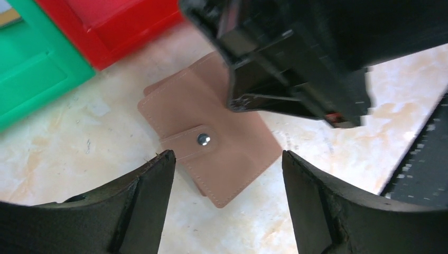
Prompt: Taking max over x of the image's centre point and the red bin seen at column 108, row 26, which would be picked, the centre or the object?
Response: the centre

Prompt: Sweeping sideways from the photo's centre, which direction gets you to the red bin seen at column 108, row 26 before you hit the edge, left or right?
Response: left

